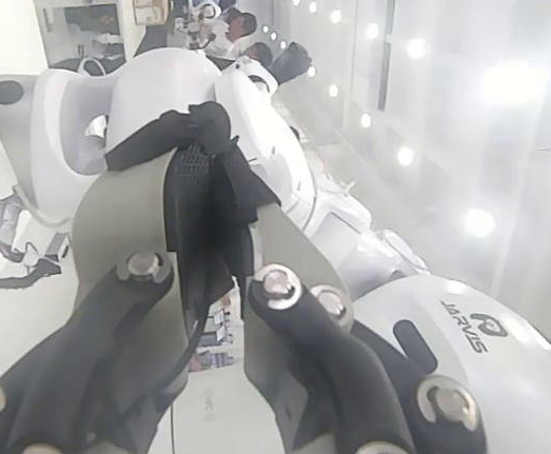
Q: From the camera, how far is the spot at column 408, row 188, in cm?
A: 622 cm
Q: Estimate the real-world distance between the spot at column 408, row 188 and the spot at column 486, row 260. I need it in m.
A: 1.27 m
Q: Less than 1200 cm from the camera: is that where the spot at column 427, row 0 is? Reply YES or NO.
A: YES
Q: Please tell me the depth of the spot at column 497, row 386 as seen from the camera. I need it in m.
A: 0.48 m
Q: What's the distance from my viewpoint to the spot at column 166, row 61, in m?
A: 0.25 m
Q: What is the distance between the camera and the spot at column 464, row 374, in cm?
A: 49 cm
